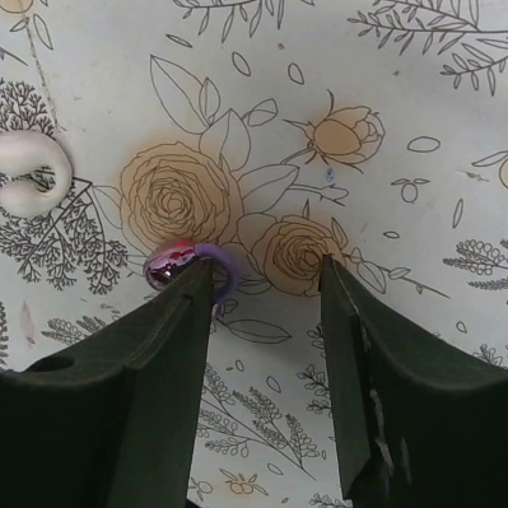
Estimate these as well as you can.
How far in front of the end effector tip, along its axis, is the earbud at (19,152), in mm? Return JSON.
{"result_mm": 25}
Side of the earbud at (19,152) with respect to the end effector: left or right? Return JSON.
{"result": "left"}
